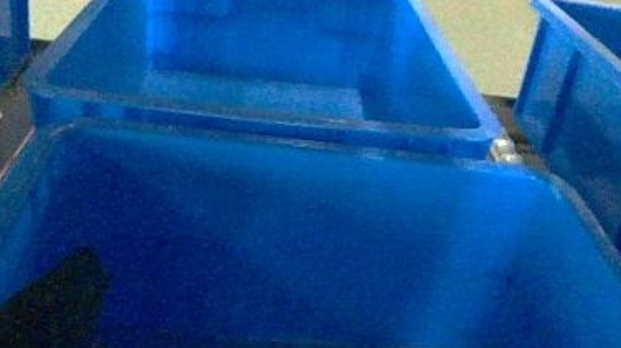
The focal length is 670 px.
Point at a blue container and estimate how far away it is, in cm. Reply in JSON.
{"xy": [197, 38], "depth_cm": 82.1}
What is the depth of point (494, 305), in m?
0.459
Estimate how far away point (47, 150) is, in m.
0.359
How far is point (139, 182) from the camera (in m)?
0.400
